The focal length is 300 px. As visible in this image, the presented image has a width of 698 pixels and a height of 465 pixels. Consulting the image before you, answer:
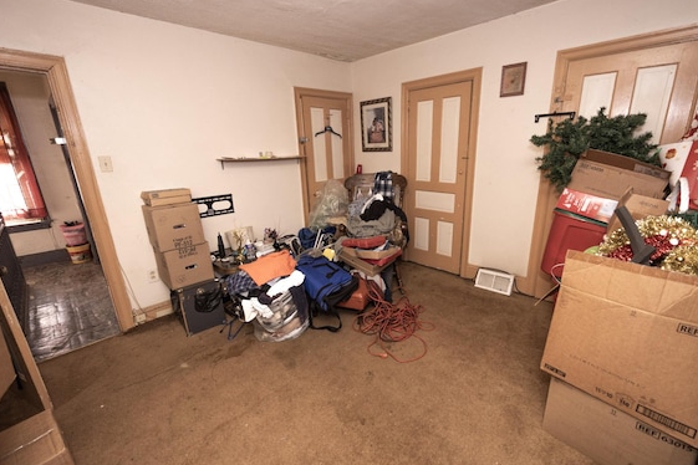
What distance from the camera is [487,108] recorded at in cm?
269

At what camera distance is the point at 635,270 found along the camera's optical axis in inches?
41.4

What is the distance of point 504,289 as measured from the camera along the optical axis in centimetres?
285

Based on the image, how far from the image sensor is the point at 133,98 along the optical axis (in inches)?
94.3

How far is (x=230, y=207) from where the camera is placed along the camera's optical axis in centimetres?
304

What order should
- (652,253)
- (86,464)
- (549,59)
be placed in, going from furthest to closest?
(549,59) → (86,464) → (652,253)

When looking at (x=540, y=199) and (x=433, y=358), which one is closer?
(x=433, y=358)

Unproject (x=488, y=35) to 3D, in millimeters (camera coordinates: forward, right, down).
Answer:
(2551, 1217, -1710)

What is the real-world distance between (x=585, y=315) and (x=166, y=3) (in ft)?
10.2

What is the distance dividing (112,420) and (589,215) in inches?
125

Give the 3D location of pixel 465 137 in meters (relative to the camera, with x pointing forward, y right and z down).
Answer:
(2.91, 1.16, -0.94)

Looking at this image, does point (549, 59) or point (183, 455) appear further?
point (549, 59)

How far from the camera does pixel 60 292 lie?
3305 millimetres

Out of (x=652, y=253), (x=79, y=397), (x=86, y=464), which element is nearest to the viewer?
(x=652, y=253)

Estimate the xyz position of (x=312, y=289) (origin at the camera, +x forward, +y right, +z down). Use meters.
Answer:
(2.43, -0.28, 0.46)

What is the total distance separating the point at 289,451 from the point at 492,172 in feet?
8.77

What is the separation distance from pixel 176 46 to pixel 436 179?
2641mm

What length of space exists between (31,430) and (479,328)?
8.29ft

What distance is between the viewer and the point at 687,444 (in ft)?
3.46

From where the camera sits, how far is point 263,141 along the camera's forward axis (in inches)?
124

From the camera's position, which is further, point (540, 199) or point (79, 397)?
point (540, 199)

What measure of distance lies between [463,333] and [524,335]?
0.45 m

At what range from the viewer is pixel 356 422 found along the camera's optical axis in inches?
63.3
